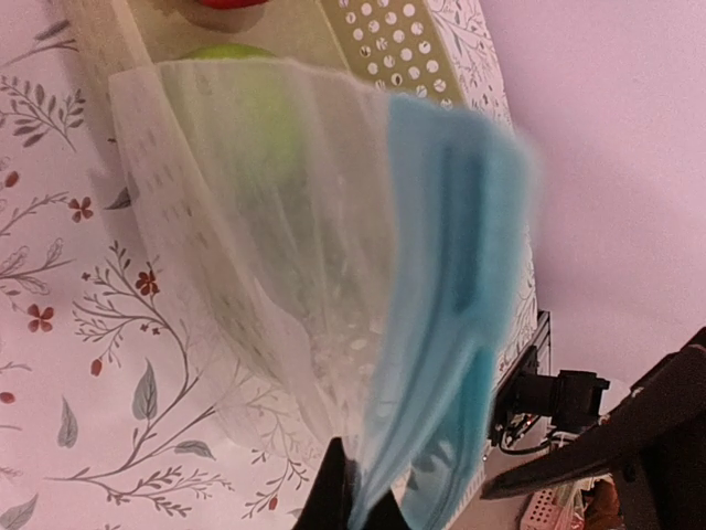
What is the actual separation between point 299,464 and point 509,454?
1.479 ft

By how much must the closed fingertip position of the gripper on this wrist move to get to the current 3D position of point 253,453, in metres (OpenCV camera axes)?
(-0.060, 0.068, 0.114)

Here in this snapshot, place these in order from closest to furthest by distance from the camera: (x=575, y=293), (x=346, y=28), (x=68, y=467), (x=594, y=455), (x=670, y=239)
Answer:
(x=594, y=455) < (x=68, y=467) < (x=346, y=28) < (x=670, y=239) < (x=575, y=293)

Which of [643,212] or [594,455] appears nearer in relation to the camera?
[594,455]

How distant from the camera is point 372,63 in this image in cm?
26.2

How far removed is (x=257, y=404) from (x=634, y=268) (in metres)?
0.654

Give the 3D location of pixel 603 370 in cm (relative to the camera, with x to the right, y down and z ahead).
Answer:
(52.7, 22.8, 63.5)

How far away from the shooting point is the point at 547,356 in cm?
67.1

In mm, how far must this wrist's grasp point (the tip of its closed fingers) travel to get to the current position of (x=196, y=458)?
137

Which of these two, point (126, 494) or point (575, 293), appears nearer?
point (126, 494)

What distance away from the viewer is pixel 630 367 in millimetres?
592

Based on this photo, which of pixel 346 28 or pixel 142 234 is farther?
pixel 346 28

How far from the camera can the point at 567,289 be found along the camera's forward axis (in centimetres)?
63.4

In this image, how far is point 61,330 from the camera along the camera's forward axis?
0.137m

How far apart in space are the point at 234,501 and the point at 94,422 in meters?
0.103

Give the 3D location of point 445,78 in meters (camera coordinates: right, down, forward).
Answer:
(0.067, -0.127, 0.238)

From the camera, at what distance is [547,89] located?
0.539 m

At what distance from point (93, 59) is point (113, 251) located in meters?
0.095

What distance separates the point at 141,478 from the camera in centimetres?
15.6

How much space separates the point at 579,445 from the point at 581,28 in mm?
664

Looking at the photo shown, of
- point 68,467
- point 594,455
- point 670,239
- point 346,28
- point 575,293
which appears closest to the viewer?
point 594,455

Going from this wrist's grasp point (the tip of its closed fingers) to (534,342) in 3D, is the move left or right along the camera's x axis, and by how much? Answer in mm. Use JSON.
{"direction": "right", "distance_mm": 326}

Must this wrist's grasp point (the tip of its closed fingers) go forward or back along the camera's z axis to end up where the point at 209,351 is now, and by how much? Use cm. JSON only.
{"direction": "forward", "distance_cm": 9.9}

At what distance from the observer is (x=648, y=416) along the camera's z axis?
79 millimetres

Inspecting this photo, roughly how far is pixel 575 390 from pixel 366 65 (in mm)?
470

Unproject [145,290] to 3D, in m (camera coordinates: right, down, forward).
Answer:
(-0.102, 0.015, 0.168)

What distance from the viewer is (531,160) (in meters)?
0.599
